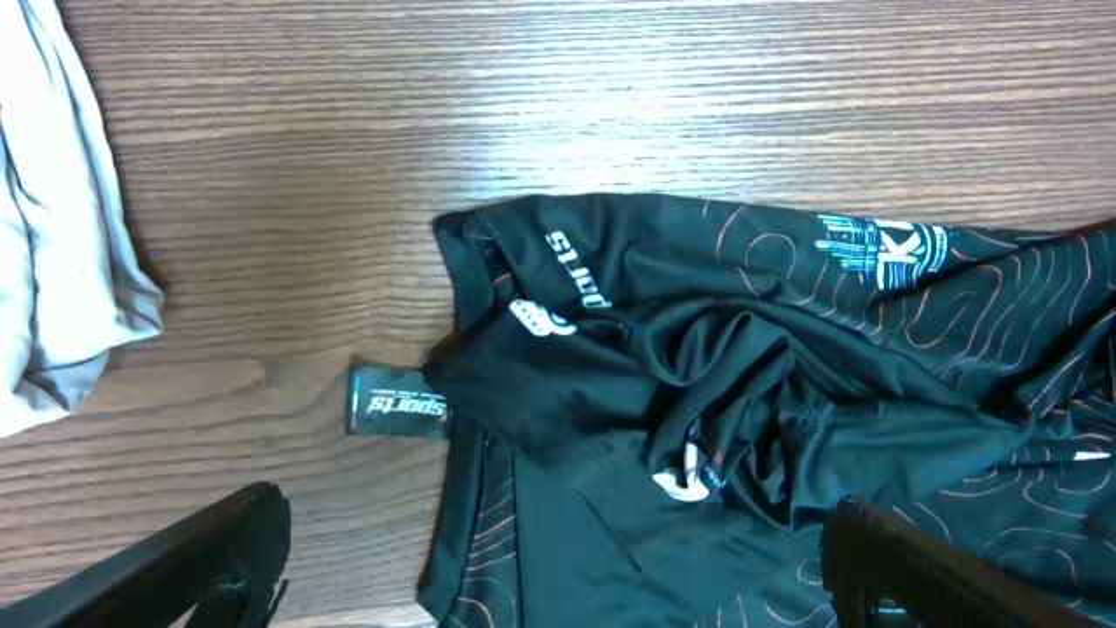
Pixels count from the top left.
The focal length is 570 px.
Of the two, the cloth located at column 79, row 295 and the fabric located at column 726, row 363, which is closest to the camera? the cloth
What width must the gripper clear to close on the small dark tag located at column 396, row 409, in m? 0.029 m
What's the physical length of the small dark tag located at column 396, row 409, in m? 0.041 m
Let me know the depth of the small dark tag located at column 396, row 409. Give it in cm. 24.5 cm
